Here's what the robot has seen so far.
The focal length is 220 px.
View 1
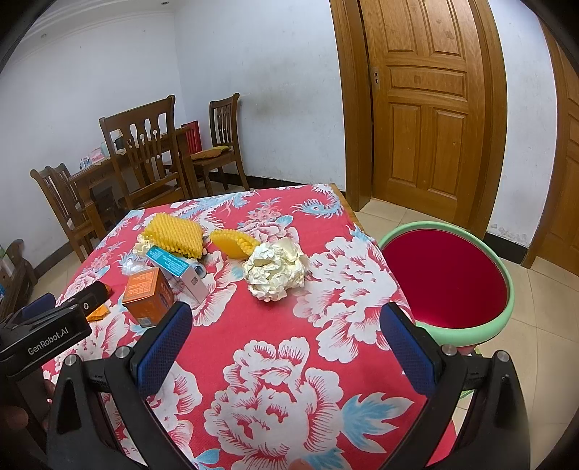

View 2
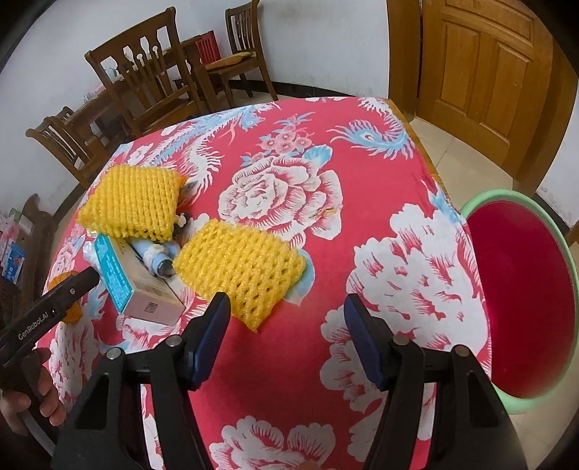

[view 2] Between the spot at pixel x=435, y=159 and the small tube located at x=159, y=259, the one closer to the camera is the small tube located at x=159, y=259.
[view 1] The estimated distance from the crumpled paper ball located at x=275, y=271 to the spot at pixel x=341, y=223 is 173 millimetres.
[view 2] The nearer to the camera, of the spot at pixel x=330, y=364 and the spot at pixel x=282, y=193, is the spot at pixel x=330, y=364.
